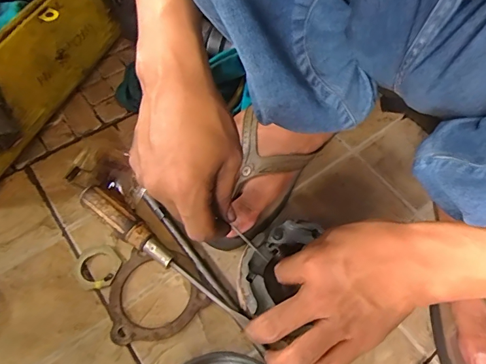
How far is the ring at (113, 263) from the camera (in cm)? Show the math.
Opposite edges: (74, 266), (120, 266)
Physical span ≈ 4.3 cm
Apparent span = 120 - 74 = 46 px
Focal length ≈ 410 px
Distance from the camera = focal length * physical span / apparent span = 410 * 4.3 / 46 = 38.3 cm
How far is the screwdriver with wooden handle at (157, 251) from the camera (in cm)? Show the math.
Opposite edges: (91, 186), (242, 326)
Physical span ≈ 19.2 cm
Apparent span = sqrt((242 - 91)^2 + (326 - 186)^2) = 206 px
Distance from the camera = focal length * physical span / apparent span = 410 * 19.2 / 206 = 38.2 cm
